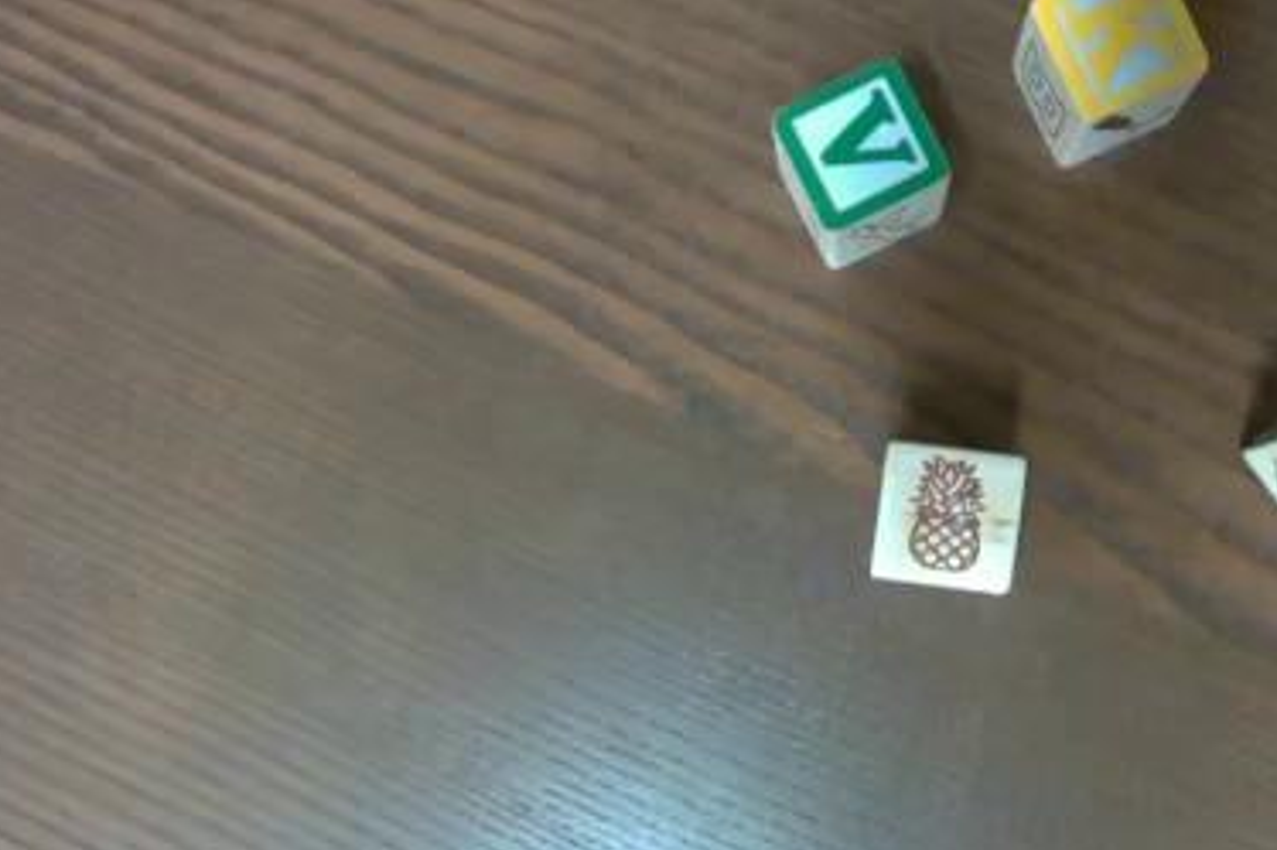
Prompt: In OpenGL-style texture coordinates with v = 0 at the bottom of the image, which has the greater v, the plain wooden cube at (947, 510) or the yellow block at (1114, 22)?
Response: the yellow block

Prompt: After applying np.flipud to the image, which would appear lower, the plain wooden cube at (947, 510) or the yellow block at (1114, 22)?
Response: the yellow block

